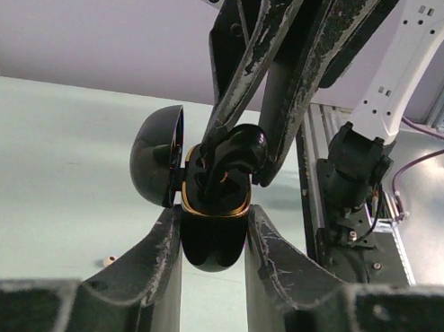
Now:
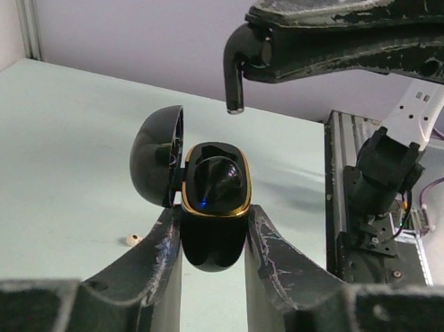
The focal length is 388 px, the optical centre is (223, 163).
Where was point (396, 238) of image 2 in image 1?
[373, 229]
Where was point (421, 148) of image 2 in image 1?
[387, 142]
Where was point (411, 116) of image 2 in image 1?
[374, 111]
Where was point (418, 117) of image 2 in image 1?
[381, 112]
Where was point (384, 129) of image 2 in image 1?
[350, 124]
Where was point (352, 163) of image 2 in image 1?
[324, 156]
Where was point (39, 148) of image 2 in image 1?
[1, 172]
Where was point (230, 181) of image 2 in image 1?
moved
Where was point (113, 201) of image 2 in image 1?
[86, 221]
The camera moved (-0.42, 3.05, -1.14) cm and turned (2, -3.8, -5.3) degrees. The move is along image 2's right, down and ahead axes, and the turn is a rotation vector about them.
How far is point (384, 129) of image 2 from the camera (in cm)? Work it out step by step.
Same point in image 1: (350, 124)
Lens distortion: small
Corrected for the turn = (350, 124) rotated by (-2, 3.8, 5.3) degrees = (381, 150)
Shift in y = 150 - 129 = 21 px
Pixels from centre = 150 - 163 = -13 px
Depth = (focal length · move down - pixels from centre · move ahead) / shift = (388 · 3.05 - (-13) · (-1.14)) / 21 = (1183.4 - 14.82) / 21 = 1168.58 / 21 = 55.6 cm
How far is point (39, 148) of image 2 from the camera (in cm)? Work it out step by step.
Same point in image 1: (1, 172)
Lens distortion: small
Corrected for the turn = (1, 172) rotated by (-2, 3.8, 5.3) degrees = (33, 166)
Shift in y = 166 - 148 = 18 px
Pixels from centre = 166 - 163 = 3 px
Depth = (focal length · move down - pixels from centre · move ahead) / shift = (388 · 3.05 - 3 · (-1.14)) / 18 = (1183.4 - (-3.42)) / 18 = 1186.82 / 18 = 65.9 cm
